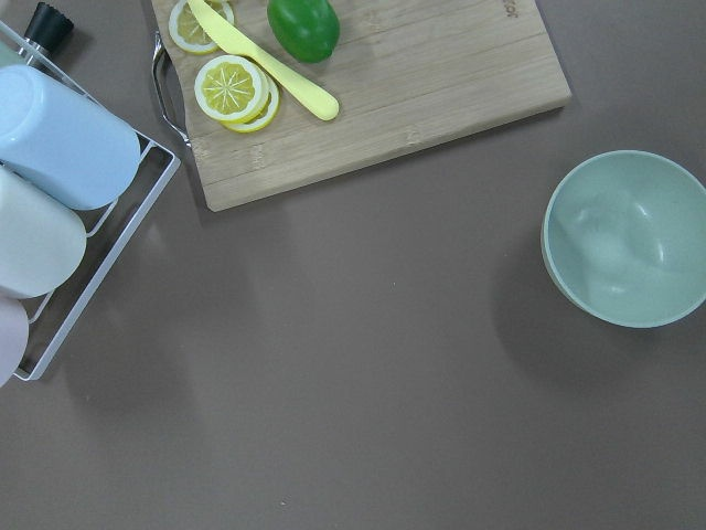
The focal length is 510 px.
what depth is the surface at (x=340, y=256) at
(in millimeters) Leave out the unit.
438
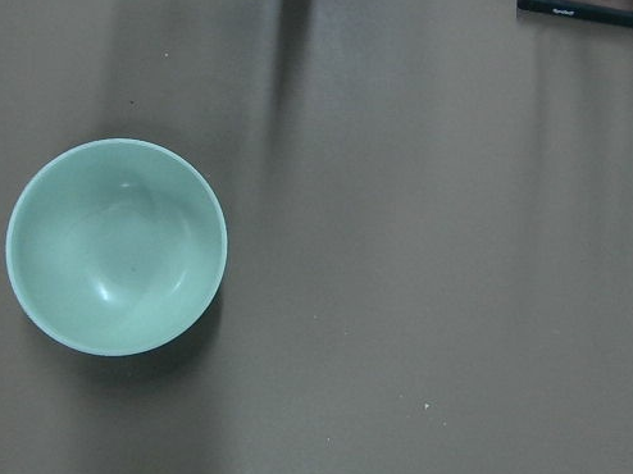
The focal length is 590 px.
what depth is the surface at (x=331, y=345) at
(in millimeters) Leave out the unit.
425
